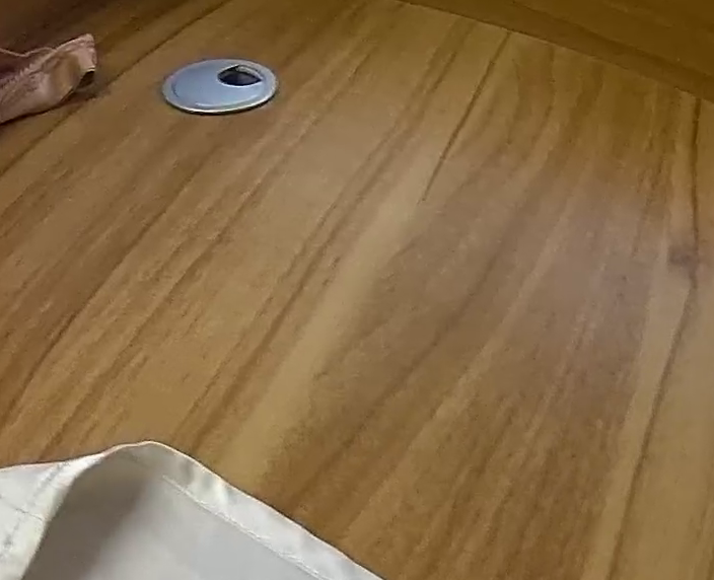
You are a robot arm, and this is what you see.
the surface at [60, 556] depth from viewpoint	8.6 inches
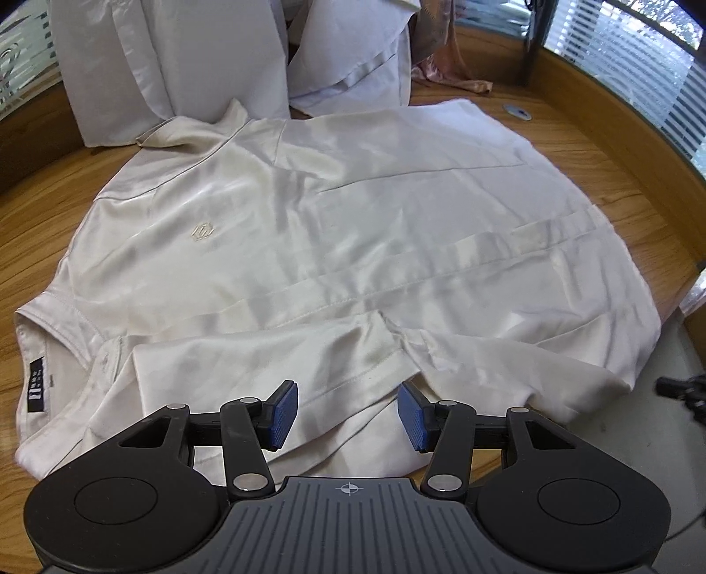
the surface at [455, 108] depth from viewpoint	16.6 inches
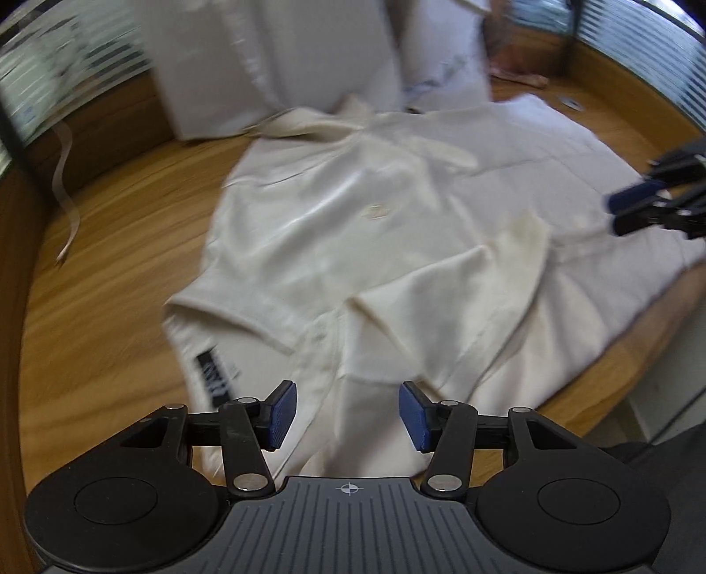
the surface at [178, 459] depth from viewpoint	2.6 inches
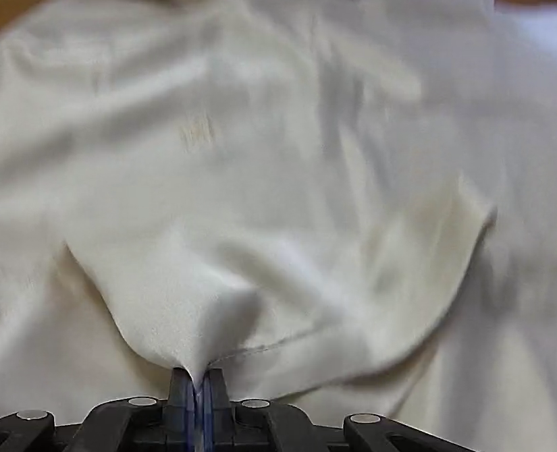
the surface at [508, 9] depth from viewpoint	17.5 inches
